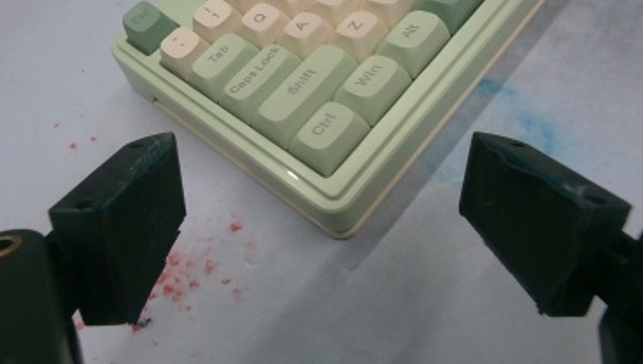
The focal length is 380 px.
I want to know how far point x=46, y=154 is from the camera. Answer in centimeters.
19.0 cm.
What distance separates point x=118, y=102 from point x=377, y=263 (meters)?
0.161 m.
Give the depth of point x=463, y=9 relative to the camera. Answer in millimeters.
137 mm.
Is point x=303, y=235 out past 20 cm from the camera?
No.
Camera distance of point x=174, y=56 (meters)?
0.147 m.
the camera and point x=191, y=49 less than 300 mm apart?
Yes.
